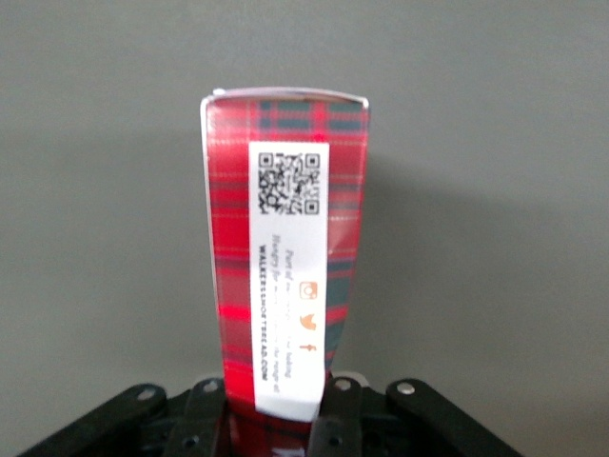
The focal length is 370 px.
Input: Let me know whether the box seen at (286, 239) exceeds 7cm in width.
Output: no
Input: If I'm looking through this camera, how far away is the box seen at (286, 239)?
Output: about 10.5cm
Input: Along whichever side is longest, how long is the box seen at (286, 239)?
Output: about 10.2cm
